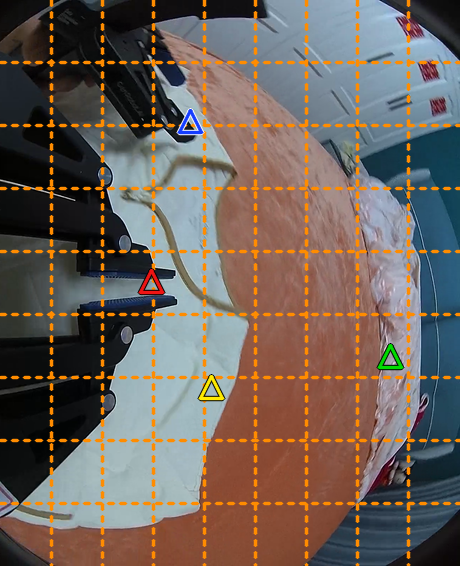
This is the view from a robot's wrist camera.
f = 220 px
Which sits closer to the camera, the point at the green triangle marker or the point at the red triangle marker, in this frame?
The point at the red triangle marker.
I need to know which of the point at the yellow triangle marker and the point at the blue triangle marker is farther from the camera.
The point at the blue triangle marker.
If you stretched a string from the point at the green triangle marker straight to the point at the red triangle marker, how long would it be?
98.2 cm.
